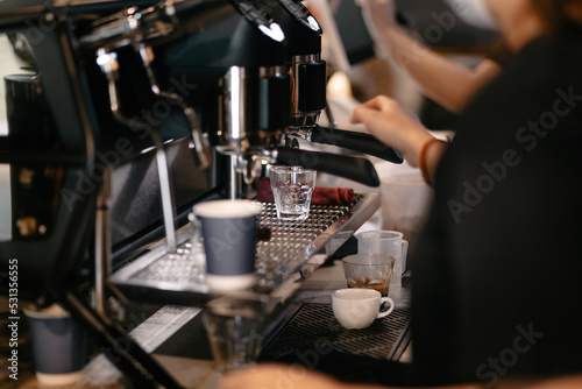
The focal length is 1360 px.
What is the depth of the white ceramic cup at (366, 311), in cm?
173.7
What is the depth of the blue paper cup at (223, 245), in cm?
153.1
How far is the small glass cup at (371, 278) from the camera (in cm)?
182.5
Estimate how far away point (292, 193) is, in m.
1.854
